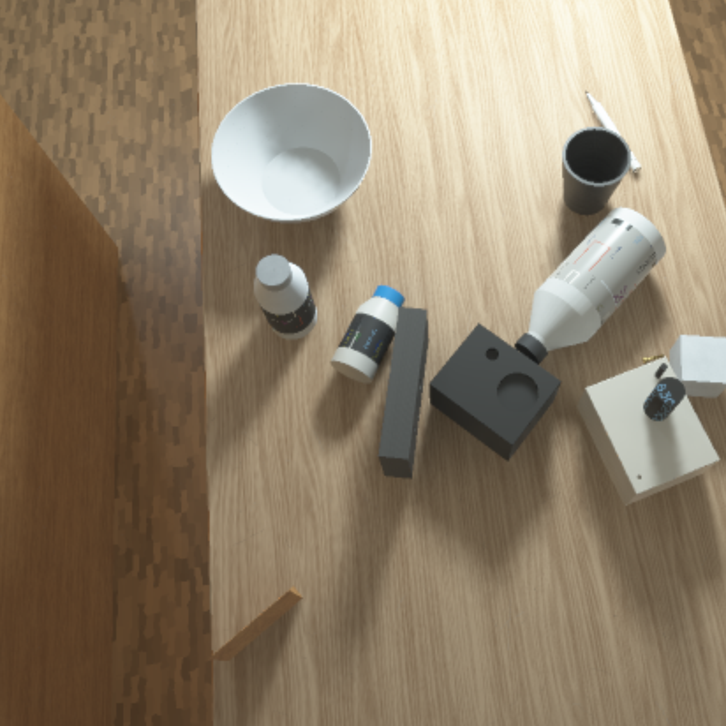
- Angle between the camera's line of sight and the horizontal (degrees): 70
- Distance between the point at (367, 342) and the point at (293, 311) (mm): 74
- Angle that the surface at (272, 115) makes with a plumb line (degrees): 32
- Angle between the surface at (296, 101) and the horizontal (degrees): 62
